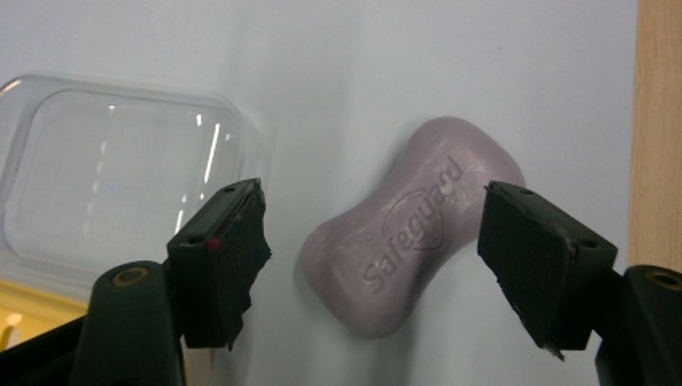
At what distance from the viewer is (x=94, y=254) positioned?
176 millimetres

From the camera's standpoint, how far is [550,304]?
2.82 inches

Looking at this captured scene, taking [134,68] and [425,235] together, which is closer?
[425,235]

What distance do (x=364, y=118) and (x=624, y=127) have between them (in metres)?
0.115

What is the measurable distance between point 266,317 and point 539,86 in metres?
0.166

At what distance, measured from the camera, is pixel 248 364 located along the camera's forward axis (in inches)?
6.25

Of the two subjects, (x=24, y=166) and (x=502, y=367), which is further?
(x=24, y=166)

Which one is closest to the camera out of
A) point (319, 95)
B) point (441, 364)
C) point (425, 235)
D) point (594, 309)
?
point (594, 309)

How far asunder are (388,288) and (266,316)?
2.61 inches

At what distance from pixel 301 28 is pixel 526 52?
0.366ft

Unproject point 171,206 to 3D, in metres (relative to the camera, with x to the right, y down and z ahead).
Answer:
(-0.084, 0.007, 0.174)

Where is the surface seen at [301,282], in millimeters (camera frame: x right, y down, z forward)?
(-17, 41, 161)

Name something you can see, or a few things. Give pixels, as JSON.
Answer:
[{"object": "clear plastic rectangular lid", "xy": [113, 176]}]

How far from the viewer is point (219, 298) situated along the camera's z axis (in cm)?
7.1

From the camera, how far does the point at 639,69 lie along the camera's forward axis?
0.155m

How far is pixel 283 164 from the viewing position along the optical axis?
170 mm

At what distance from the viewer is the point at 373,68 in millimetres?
172

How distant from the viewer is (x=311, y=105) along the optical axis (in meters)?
0.173
